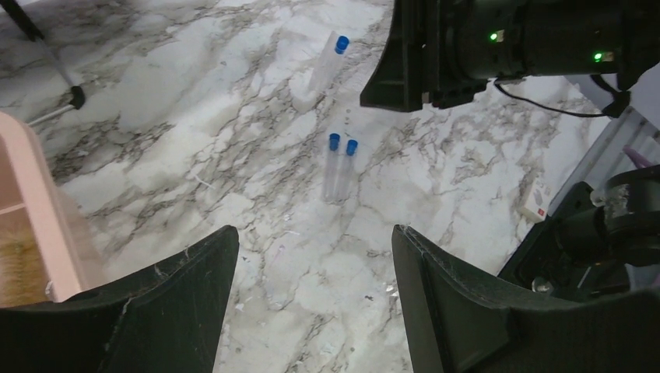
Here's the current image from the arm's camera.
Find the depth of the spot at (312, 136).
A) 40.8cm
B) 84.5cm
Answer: A)
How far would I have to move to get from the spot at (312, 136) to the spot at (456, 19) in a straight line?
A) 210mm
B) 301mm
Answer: A)
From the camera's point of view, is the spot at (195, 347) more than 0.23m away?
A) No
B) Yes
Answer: A)
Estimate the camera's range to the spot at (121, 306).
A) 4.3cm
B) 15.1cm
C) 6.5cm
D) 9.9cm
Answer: C)
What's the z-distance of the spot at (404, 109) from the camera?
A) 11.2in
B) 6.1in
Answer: A)
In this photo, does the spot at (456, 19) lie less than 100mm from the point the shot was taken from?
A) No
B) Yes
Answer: A)
